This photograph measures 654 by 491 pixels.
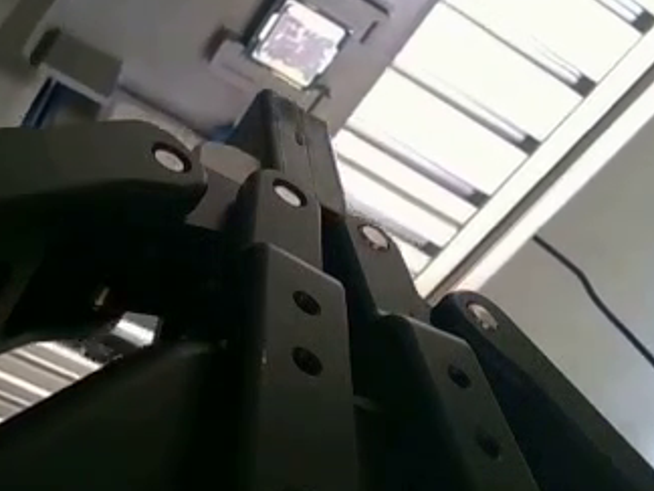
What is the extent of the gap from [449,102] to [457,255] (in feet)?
0.315

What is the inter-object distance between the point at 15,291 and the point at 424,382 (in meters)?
0.049

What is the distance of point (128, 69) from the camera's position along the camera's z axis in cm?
36.2

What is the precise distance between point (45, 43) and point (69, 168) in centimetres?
27.6

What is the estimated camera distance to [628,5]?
371 millimetres

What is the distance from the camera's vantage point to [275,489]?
6.7 centimetres

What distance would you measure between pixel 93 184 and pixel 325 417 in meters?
0.040

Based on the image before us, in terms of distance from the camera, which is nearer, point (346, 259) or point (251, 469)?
point (251, 469)

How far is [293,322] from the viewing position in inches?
3.46

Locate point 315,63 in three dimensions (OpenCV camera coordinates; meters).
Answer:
(-0.005, -0.082, 0.355)

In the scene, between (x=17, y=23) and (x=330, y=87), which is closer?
(x=17, y=23)

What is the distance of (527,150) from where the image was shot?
415mm

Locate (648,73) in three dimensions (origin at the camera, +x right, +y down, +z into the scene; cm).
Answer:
(15.6, -8.4, 39.6)

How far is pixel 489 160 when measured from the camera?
417 millimetres

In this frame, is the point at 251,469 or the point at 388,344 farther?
the point at 388,344

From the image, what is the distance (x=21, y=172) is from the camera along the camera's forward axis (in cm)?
8.9

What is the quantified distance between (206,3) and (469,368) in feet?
0.933

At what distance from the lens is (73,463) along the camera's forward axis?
0.067 meters

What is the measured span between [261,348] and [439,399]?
0.021 m

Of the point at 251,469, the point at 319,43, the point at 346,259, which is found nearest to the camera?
the point at 251,469

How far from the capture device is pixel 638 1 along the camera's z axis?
0.370 m

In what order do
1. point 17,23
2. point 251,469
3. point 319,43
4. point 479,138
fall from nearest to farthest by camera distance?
point 251,469 → point 17,23 → point 319,43 → point 479,138

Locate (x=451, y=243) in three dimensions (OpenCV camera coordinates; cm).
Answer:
(6.7, -0.2, 44.8)
